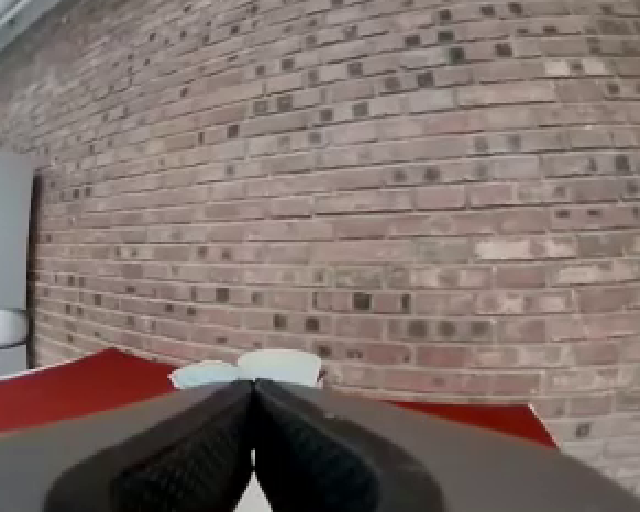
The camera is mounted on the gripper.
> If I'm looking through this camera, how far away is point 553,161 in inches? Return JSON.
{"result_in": 26.6}
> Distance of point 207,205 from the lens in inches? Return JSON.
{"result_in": 35.4}
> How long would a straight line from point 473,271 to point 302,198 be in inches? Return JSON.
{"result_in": 17.0}
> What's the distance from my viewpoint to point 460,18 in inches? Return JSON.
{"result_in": 28.1}
